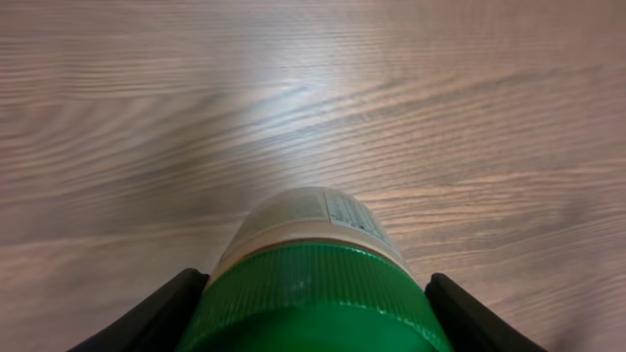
Question: i need the depth for pixel (317, 95)
A rough figure will do.
Answer: Approximately 32 cm.

Question: Find out if pixel (41, 281) is farther than 70 cm from the camera
Answer: Nope.

Question: How far into the scene is pixel (107, 316), counting from the camera? A rough figure will do.
Answer: Approximately 31 cm.

Question: Give me the depth of pixel (491, 135). A rough figure will do.
Answer: Approximately 37 cm.

Question: checking depth order, pixel (262, 274) or pixel (598, 235) nearer the camera?
Answer: Pixel (262, 274).

Question: What's the depth to pixel (504, 252)? A rough figure will do.
Answer: Approximately 40 cm.

